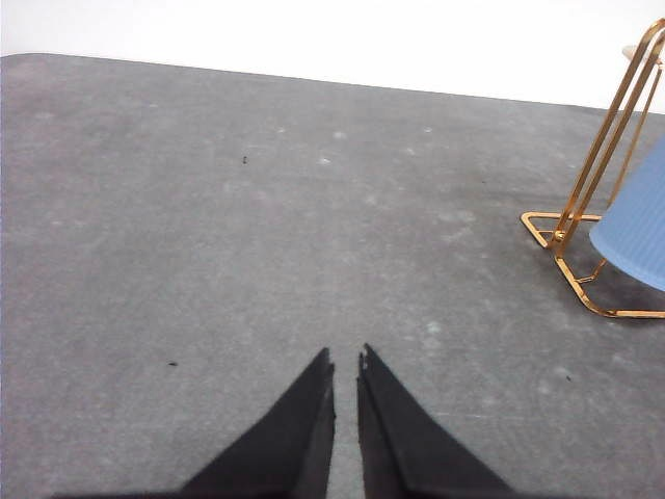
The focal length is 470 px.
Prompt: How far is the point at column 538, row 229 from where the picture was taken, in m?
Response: 0.411m.

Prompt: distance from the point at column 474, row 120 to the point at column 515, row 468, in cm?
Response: 49.8cm.

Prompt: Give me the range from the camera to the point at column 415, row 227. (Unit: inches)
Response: 15.4in.

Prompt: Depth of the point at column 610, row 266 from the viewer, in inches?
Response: 14.8in.

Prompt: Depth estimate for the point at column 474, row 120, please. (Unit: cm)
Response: 62.9cm.

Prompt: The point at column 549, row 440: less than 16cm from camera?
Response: No.

